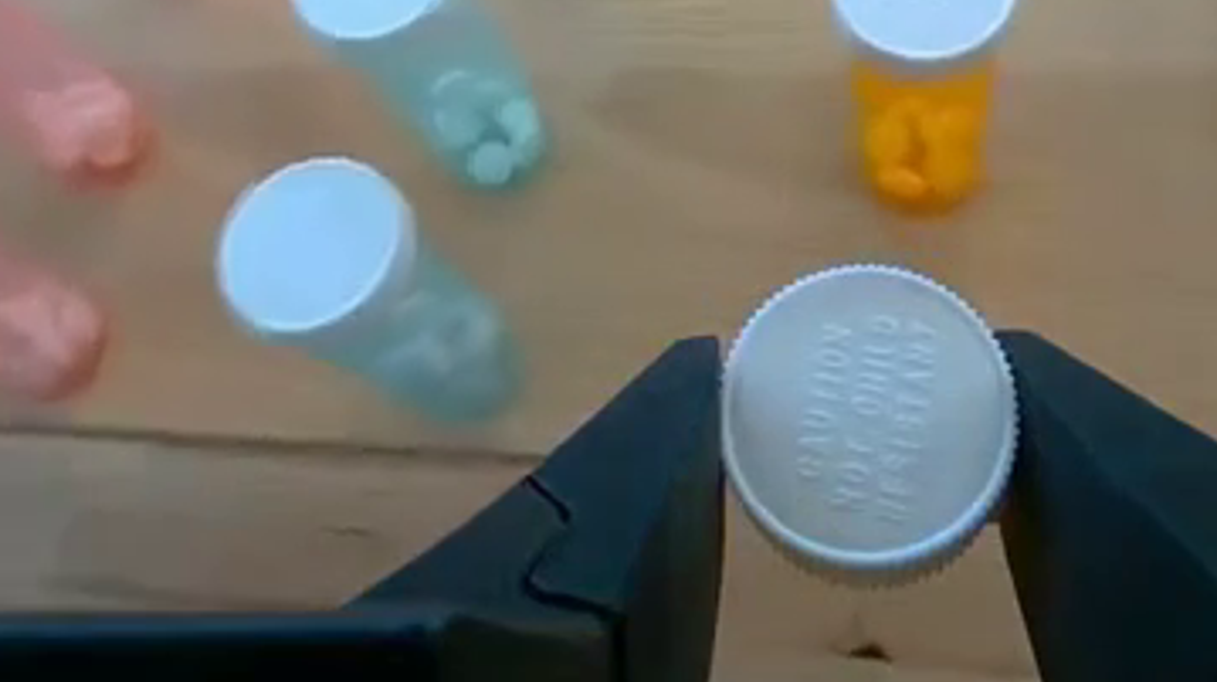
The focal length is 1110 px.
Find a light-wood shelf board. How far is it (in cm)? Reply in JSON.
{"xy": [679, 89], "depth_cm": 23.2}
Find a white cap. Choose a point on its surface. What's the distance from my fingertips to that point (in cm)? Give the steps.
Where the fingertips would meet: at (872, 379), depth ≈ 10.9 cm
White cap: at (869, 415), depth ≈ 9.6 cm
Ahead = object depth - fingertip depth = 9.6 - 10.9 = -1.3 cm
Right of the fingertips ≈ -0.1 cm
Down from the fingertips ≈ 0.1 cm
Distance = sqrt(ahead^2 + right^2 + down^2) = sqrt((-1.3)^2 + (-0.1)^2 + 0.1^2) = 1.3 cm
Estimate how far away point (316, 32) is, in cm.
17.2
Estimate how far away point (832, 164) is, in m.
0.221
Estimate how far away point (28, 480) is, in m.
0.368
